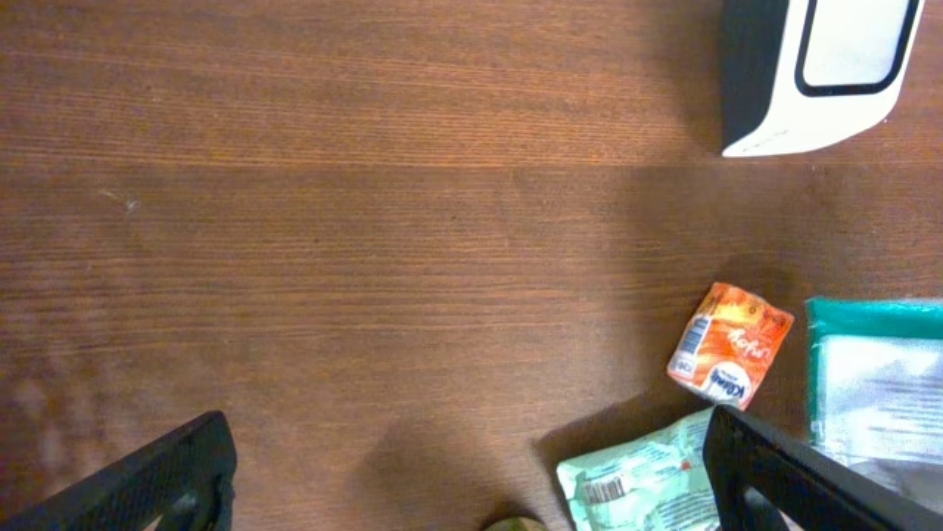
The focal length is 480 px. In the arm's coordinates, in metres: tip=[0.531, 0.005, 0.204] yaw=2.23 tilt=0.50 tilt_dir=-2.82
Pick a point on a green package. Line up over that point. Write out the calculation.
Green package: pixel (637, 486)
Going straight down, the gripper lands at: (411, 323)
Offset right in the picture ≈ 0.145 m
Offset up in the picture ≈ -0.103 m
Picture right, in the arm's axes = (cos(yaw), sin(yaw)) = (cos(2.23), sin(2.23)) = (-0.612, 0.790)
Picture up, in the arm's axes = (-sin(yaw), cos(yaw)) = (-0.790, -0.612)
Move = offset right × picture right + offset up × picture up = 0.145 × (-0.612, 0.790) + (-0.103) × (-0.790, -0.612) = (-0.007, 0.178) m
Target = tip + move = (0.531, 0.005) + (-0.007, 0.178) = (0.524, 0.183) m
Distance to move = √((-0.007)² + 0.178²) = 0.178 m
Lined up before moving (within 0.02 m)? 0.178 ≥ 0.02, so no
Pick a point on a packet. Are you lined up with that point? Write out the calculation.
Packet: pixel (738, 329)
Going straight down, the gripper lands at: (411, 323)
Offset right in the picture ≈ 0.217 m
Offset up in the picture ≈ -0.002 m
Picture right, in the arm's axes = (cos(yaw), sin(yaw)) = (cos(2.23), sin(2.23)) = (-0.612, 0.790)
Picture up, in the arm's axes = (-sin(yaw), cos(yaw)) = (-0.790, -0.612)
Move = offset right × picture right + offset up × picture up = 0.217 × (-0.612, 0.790) + (-0.002) × (-0.790, -0.612) = (-0.131, 0.173) m
Target = tip + move = (0.531, 0.005) + (-0.131, 0.173) = (0.400, 0.178) m
Distance to move = √((-0.131)² + 0.173²) = 0.217 m
Lined up (within 0.02 m)? 0.217 ≥ 0.02, so no
